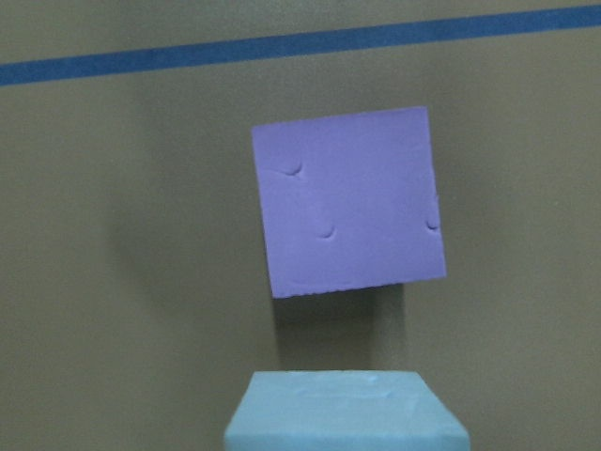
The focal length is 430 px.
Say how far the purple block at x=349, y=199 is from the blue block at x=295, y=411. About 2.7 inches.
the purple block at x=349, y=199, width About 2.4 inches.
Which one is more in the foreground, the blue block at x=295, y=411 or the purple block at x=349, y=199? The blue block.
